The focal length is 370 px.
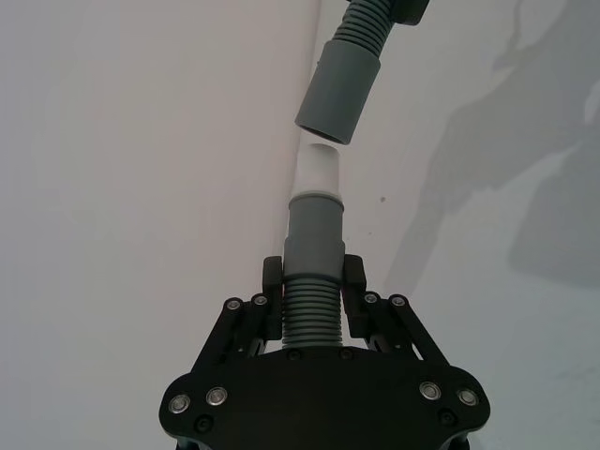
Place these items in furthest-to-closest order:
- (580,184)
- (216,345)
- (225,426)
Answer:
(580,184) > (216,345) > (225,426)

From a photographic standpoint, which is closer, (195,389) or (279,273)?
(195,389)

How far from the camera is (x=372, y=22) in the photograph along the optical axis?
0.152m

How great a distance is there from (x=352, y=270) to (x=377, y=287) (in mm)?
87

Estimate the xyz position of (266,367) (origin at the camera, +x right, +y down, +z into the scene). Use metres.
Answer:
(-0.008, 0.037, 0.097)

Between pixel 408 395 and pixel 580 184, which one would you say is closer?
pixel 408 395

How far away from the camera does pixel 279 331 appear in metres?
0.128

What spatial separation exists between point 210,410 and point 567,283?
0.143m

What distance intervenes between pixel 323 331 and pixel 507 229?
0.108m

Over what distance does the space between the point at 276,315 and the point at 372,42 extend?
117 mm

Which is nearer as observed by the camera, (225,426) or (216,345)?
(225,426)

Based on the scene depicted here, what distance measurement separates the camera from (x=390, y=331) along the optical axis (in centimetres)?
11.8

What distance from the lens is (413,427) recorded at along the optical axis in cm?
8.3

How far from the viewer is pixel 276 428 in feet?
0.258

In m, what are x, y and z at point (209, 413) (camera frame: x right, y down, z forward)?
(-0.021, 0.043, 0.084)

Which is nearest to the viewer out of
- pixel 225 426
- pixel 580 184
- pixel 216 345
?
pixel 225 426

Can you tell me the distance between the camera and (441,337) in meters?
0.179

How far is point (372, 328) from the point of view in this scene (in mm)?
126

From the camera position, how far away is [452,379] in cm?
9.1

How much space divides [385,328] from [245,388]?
0.051 m

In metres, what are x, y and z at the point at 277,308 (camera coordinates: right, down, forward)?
(-0.008, 0.029, 0.130)

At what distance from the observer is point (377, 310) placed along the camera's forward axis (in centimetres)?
12.7
